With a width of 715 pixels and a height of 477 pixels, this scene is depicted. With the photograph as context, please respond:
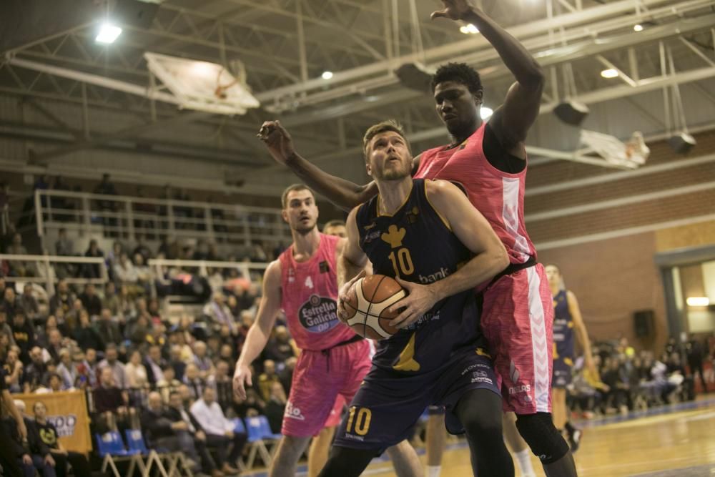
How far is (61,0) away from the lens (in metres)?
11.1

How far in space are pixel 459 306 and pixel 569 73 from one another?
65.6ft

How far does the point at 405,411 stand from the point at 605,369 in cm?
2051

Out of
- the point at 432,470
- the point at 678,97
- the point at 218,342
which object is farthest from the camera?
the point at 678,97

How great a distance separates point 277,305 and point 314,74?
21.2 meters

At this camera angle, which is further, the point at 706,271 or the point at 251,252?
the point at 706,271

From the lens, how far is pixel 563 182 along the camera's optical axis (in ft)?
107

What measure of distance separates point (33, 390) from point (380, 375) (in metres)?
10.3

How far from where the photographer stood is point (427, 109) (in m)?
31.5

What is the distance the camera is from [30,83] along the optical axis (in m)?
25.1

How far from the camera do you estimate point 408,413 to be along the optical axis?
4.32 meters

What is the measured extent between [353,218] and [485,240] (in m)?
0.71

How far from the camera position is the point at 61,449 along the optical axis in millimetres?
11617

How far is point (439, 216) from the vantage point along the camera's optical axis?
434cm

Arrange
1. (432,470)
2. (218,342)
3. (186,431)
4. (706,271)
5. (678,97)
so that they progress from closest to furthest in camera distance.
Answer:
(432,470), (186,431), (218,342), (678,97), (706,271)

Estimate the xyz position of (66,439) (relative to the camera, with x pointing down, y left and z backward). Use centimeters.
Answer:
(269, 389, -1223)

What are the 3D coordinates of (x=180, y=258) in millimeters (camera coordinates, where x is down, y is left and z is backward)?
(527, 4662, -24062)

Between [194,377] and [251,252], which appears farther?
[251,252]

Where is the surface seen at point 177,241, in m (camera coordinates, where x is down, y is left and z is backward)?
(0.08, 4.95, -25.12)

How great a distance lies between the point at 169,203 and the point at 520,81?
2251 cm

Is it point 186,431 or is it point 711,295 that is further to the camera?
point 711,295

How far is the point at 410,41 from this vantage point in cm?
2414

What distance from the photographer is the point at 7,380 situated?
43.0ft
